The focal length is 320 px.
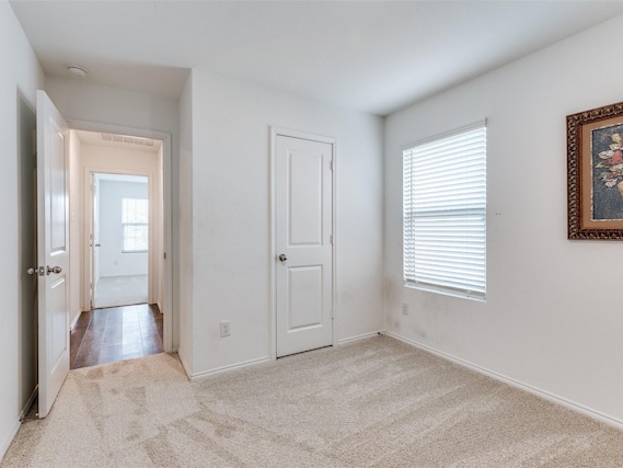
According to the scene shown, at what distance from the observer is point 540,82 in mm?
2282

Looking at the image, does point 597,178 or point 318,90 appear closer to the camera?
point 597,178

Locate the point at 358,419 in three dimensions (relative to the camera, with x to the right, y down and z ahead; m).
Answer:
(0.29, 1.16, 2.02)

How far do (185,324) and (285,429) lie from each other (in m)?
1.37

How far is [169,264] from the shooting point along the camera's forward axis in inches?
126

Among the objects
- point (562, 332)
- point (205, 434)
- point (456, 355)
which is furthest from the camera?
point (456, 355)

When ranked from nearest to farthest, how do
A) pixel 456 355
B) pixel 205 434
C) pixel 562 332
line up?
pixel 205 434
pixel 562 332
pixel 456 355

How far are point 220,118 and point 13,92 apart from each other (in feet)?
4.17

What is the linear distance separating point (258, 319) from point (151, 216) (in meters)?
3.18

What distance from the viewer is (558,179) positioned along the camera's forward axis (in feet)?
7.24

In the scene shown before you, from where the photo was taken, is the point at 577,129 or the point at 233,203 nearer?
the point at 577,129

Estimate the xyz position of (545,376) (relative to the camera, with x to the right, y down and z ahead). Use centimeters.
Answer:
(164, 99, 226)

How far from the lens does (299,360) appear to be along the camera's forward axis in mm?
2953

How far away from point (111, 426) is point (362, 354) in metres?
2.04

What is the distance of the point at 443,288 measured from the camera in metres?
3.01

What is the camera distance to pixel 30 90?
2.22 m

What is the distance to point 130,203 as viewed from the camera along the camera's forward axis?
27.6 feet

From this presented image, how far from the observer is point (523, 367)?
7.82ft

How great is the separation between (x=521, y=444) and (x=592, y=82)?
221cm

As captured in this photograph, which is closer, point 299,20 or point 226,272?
point 299,20

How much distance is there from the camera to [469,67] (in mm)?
2516

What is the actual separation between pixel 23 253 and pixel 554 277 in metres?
3.53

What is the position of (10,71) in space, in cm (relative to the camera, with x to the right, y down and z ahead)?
(-174, -93, 186)
